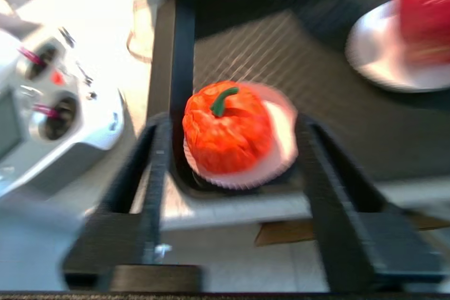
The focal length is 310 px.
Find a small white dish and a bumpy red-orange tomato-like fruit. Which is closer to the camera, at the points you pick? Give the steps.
Small white dish: at (374, 57), depth ≈ 26.8 cm
Bumpy red-orange tomato-like fruit: at (226, 118), depth ≈ 22.2 cm
Comparison: 22.2 < 26.8
Closer to the camera: bumpy red-orange tomato-like fruit
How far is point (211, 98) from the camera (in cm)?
23.3
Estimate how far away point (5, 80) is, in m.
0.342
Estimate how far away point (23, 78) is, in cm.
32.6
